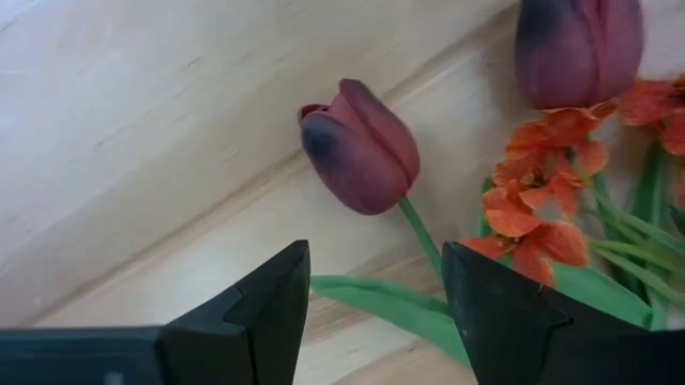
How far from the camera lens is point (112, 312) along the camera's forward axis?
6.42 inches

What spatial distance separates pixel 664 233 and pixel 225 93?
178 millimetres

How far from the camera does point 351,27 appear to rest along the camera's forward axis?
133 mm

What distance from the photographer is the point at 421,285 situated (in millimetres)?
151

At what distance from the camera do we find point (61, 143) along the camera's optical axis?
0.149 m

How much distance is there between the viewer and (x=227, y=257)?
0.154 metres

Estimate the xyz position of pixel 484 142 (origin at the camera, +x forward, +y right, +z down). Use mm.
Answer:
(138, 55, -21)

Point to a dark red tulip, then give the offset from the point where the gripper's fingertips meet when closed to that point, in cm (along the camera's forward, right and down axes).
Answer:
[359, 144], offset (0.2, -0.6, -3.5)

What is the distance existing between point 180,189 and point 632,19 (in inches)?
6.53

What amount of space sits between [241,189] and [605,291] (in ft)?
0.497

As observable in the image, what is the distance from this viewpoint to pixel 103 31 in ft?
0.455

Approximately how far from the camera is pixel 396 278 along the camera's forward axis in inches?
5.93

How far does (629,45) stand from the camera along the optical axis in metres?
0.097

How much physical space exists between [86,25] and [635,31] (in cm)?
19.2

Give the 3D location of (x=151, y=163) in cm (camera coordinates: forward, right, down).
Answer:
(14.8, -8.3, -1.4)

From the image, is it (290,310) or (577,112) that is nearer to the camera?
(290,310)

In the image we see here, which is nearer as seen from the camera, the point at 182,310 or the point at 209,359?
the point at 209,359
